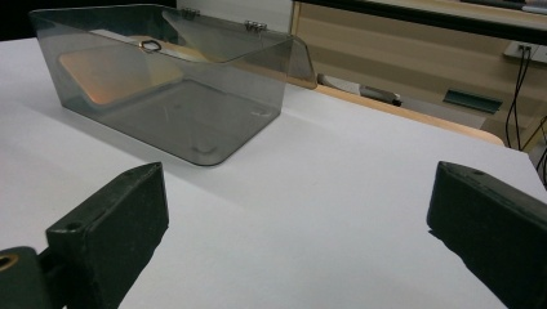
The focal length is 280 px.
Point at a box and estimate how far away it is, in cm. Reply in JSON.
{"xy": [174, 83], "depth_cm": 22.2}
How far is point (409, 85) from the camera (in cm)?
131.9
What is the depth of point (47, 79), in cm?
38.0
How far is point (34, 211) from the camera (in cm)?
19.6
